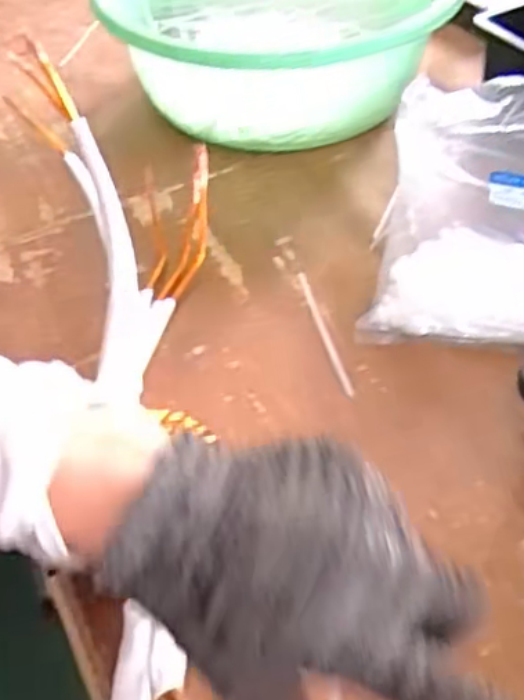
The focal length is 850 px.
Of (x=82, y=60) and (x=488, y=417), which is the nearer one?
(x=488, y=417)

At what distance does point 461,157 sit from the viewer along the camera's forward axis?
605mm

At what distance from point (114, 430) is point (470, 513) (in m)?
0.235

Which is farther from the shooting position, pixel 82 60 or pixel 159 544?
pixel 82 60

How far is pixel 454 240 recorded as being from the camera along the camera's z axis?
584mm

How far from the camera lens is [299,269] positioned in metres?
0.616

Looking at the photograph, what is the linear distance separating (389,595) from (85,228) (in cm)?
44.2

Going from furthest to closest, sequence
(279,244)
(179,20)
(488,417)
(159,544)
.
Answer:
1. (179,20)
2. (279,244)
3. (488,417)
4. (159,544)

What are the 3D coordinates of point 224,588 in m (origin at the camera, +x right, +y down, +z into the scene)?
(-0.012, 0.077, 0.287)

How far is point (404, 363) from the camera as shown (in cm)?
54.3

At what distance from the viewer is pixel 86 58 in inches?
33.61

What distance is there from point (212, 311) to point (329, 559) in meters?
0.324

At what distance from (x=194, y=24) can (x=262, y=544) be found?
629 millimetres

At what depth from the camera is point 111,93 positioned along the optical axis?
29.94 inches

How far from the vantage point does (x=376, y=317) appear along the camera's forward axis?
0.555 metres

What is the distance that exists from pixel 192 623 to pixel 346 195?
437mm

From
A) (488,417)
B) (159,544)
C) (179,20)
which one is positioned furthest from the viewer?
(179,20)

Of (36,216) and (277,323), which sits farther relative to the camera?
(36,216)

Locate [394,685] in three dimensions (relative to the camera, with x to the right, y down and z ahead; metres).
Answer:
(0.040, 0.101, 0.269)

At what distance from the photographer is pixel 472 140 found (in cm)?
60.8

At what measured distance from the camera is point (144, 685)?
0.394 metres

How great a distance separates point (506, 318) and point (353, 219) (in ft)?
0.516

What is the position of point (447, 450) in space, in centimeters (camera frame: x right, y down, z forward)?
(10.8, 5.7, 50.2)
